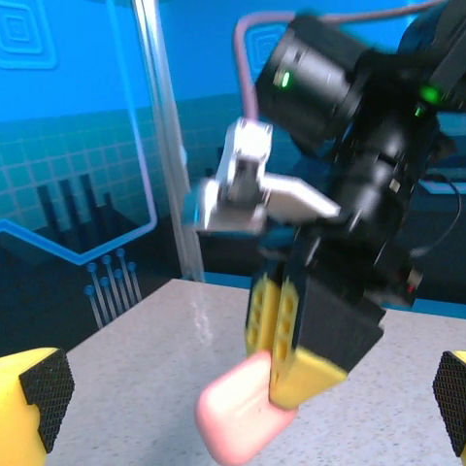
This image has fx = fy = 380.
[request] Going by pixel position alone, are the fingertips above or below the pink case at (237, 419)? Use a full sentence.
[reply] The fingertips appear above the pink case at (237, 419) in the photo.
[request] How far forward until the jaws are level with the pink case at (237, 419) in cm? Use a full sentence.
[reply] Only counting the approach direction, the pink case at (237, 419) is forward of the fingertip plane by 6.0 centimeters.
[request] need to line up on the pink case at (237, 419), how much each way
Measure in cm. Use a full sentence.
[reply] Along its own axes, the gripper should go toward the pink case at (237, 419) by 0.7 centimeters left and 10.0 centimeters down.
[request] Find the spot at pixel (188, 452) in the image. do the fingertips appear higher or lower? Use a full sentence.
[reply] The fingertips are higher in the image.
